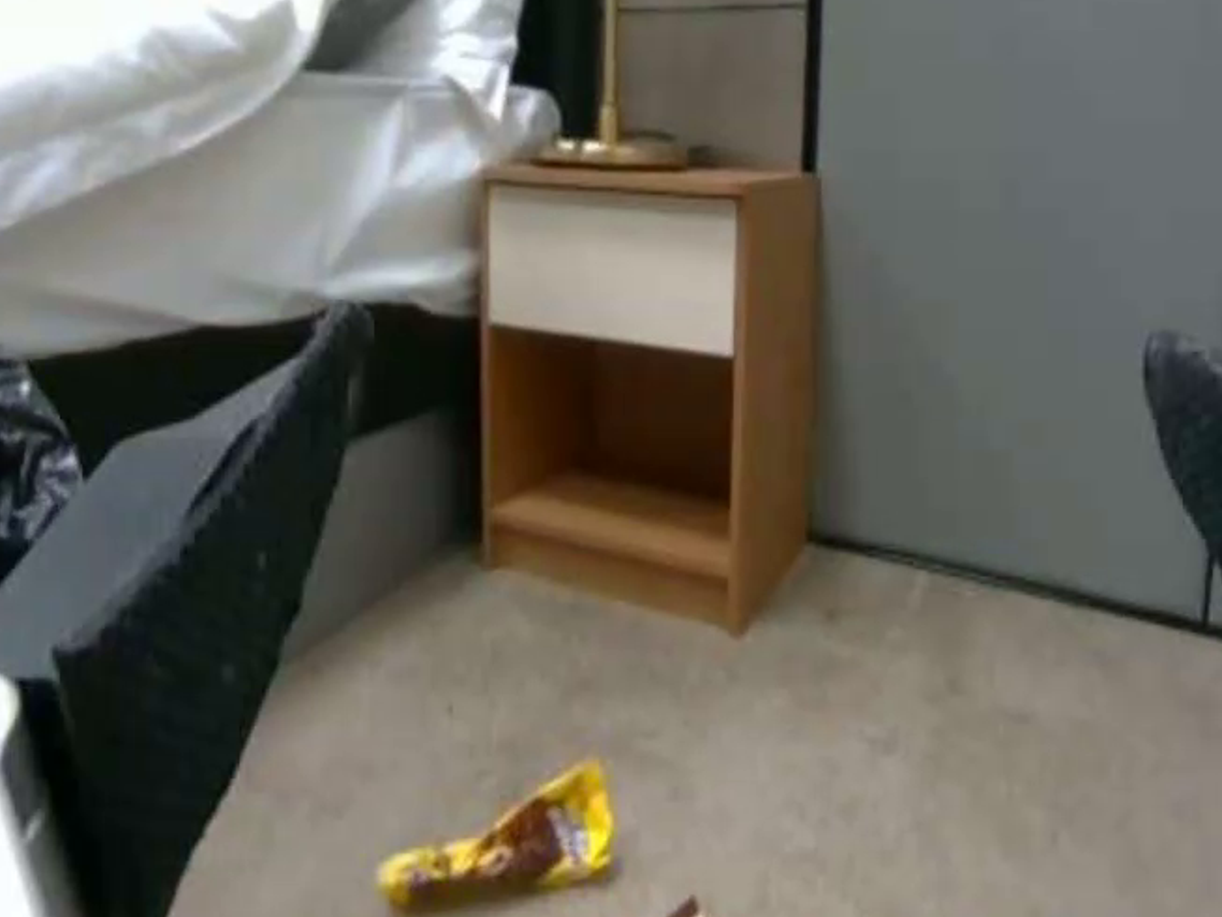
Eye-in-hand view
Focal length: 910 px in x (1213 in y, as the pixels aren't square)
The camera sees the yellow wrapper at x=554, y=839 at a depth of 74.2 centimeters.
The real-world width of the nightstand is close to 46.0 centimeters.
